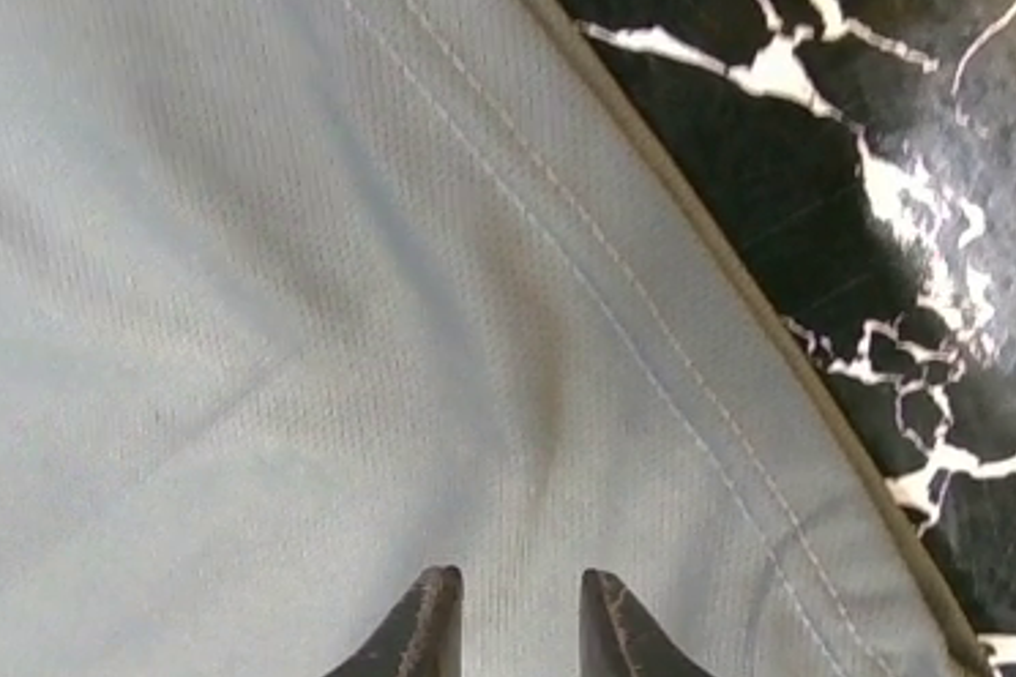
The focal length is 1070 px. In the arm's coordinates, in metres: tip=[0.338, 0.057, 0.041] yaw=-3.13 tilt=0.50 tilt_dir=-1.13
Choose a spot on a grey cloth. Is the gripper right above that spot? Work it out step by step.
Grey cloth: pixel (165, 249)
Spot straight below the gripper: (562, 499)
Gap right in the image ≈ -0.065 m
Gap up in the image ≈ 0.040 m
Image right, in the arm's axes = (cos(yaw), sin(yaw)) = (cos(-3.13), sin(-3.13)) = (-1.000, -0.012)
Image up, in the arm's axes = (-sin(yaw), cos(yaw)) = (0.012, -1.000)
Move = gap right × image right + gap up × image up = -0.065 × (-1.000, -0.012) + 0.040 × (0.012, -1.000) = (0.065, -0.039) m
Goal = tip + move = (0.338, 0.057) + (0.065, -0.039) = (0.403, 0.018) m
Distance to move = √(0.065² + (-0.039)²) = 0.076 m
Lined up (within 0.02 m)? 0.076 ≥ 0.02, so no
